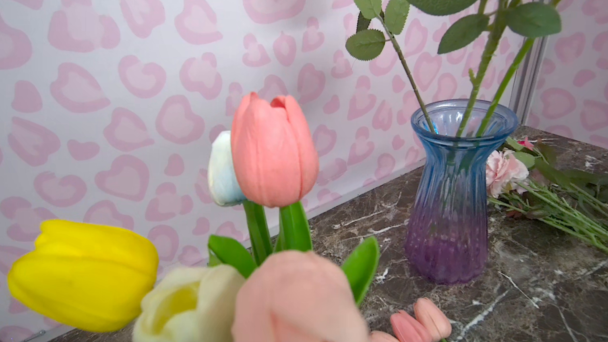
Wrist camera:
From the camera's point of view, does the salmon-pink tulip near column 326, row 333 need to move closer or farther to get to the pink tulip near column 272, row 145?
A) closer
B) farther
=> B)
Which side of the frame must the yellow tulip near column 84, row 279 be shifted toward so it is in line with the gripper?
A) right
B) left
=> A)
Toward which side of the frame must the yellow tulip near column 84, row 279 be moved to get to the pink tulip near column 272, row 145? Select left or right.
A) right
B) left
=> A)
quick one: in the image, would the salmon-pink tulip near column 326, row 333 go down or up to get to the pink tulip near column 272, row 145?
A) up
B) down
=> A)
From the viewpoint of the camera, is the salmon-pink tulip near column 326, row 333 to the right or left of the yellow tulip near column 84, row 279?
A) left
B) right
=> B)
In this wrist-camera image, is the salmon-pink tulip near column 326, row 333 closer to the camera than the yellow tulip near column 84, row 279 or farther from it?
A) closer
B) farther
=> A)
